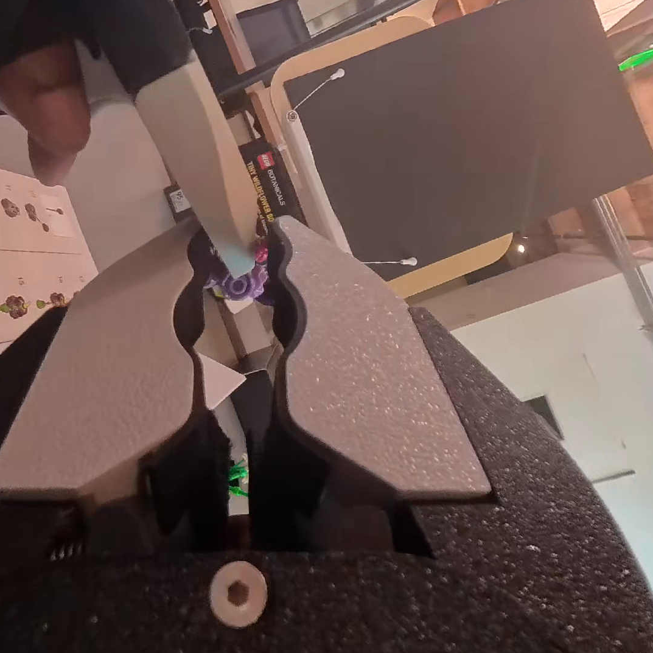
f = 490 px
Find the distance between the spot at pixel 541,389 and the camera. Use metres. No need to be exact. approx. 4.98m
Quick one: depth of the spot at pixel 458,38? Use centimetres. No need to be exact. approx. 63cm
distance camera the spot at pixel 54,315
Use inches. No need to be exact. approx. 3in
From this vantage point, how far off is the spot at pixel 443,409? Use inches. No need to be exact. approx. 3in
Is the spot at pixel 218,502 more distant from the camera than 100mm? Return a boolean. true
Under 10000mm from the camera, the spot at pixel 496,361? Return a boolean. true
